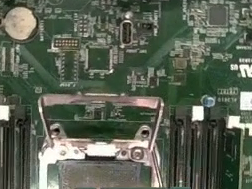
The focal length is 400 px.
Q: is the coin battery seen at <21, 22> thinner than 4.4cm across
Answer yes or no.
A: Yes.
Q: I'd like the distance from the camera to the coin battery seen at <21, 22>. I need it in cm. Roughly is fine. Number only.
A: 24
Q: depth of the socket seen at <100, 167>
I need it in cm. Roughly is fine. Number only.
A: 25
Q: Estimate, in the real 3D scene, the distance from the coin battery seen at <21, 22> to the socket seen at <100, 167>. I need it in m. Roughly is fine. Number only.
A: 0.10
